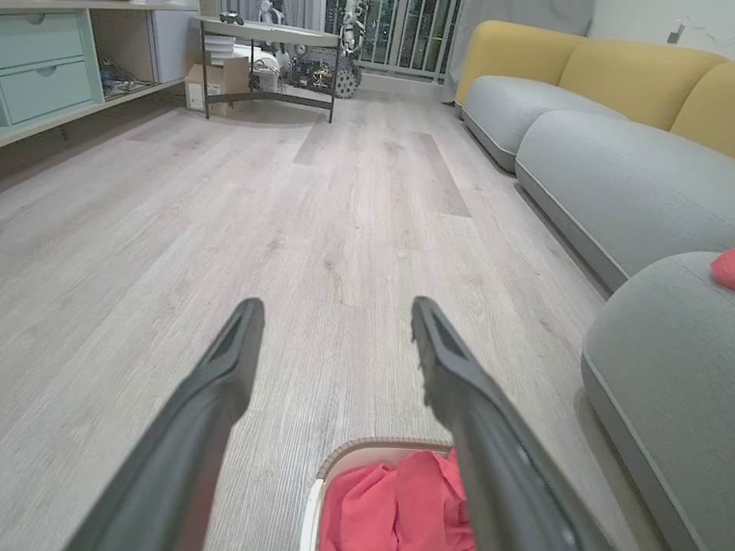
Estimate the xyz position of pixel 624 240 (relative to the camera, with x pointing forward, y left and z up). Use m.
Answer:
(1.010, -0.672, 0.092)

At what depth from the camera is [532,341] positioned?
0.901 metres

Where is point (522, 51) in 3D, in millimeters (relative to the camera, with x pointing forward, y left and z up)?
(2609, -1079, 1570)

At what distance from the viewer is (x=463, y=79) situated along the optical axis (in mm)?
2907

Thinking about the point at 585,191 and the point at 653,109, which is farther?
the point at 653,109

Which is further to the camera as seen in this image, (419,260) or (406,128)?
(406,128)

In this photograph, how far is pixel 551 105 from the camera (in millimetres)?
1728

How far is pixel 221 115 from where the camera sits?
2.097 metres

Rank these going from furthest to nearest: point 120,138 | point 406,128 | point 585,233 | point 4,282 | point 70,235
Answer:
point 406,128
point 120,138
point 585,233
point 70,235
point 4,282

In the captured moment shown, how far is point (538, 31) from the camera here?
257.6 centimetres

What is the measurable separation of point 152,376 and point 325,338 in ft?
1.090

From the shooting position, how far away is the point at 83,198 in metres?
1.122

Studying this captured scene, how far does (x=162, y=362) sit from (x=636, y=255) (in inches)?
43.52

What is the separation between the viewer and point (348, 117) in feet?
8.292

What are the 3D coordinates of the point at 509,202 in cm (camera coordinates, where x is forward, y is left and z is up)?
(163.6, -60.5, 31.3)

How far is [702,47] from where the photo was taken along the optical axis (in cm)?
191.9

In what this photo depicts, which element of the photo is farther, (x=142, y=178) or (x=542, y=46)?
(x=542, y=46)

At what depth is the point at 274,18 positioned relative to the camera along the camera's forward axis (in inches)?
112.02

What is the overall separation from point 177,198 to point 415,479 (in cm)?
114.3

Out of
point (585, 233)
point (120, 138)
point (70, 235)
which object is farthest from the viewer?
point (120, 138)

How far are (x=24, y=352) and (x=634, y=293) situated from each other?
107.3cm

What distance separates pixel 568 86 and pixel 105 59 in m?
2.773

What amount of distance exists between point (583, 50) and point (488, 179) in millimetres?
1436
